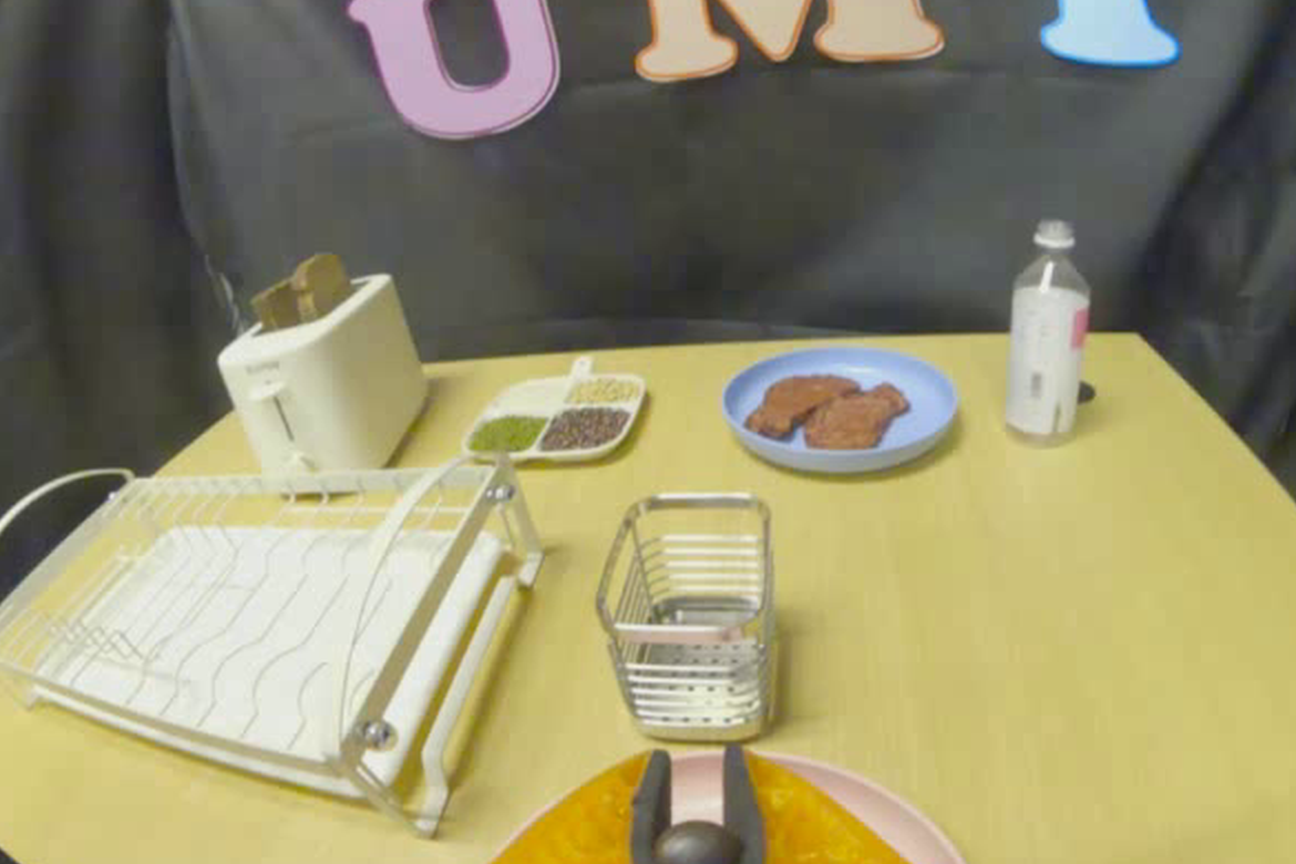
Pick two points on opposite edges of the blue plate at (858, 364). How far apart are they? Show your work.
Physical size ≈ 21.5 cm
Edges: (725, 409), (955, 409)
Apparent size = 955 − 725 = 230 px
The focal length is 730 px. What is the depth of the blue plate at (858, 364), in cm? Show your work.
Depth = focal length × physical size / apparent size = 730 × 21.5 / 230 = 68.2 cm
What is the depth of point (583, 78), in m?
0.756
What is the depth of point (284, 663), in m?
0.441
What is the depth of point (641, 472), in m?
0.624
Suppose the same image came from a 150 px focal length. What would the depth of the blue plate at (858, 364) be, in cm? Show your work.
Depth = focal length × physical size / apparent size = 150 × 21.5 / 230 = 14.0 cm
